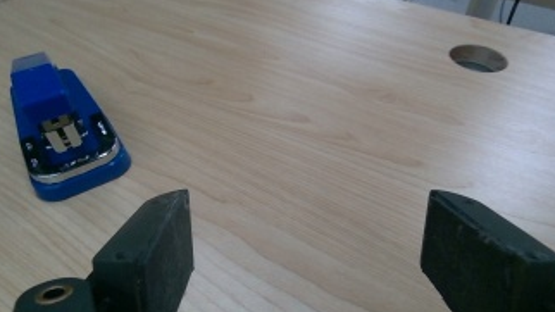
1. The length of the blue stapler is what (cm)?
Around 8.8 centimetres, longest side.
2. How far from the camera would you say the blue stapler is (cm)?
About 22.4 centimetres from the camera.
